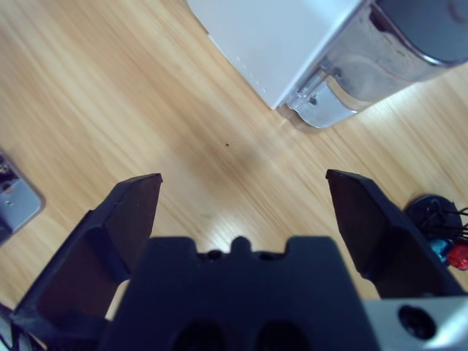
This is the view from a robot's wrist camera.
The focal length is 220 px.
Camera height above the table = 10.5 inches
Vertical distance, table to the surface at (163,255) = 8.2 inches
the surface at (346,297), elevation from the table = 8.8 inches
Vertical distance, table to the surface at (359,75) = 4.9 inches
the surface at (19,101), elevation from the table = 0.0 inches
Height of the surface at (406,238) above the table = 8.1 inches
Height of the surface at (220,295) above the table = 8.6 inches
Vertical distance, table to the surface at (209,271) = 8.4 inches
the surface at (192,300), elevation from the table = 8.6 inches
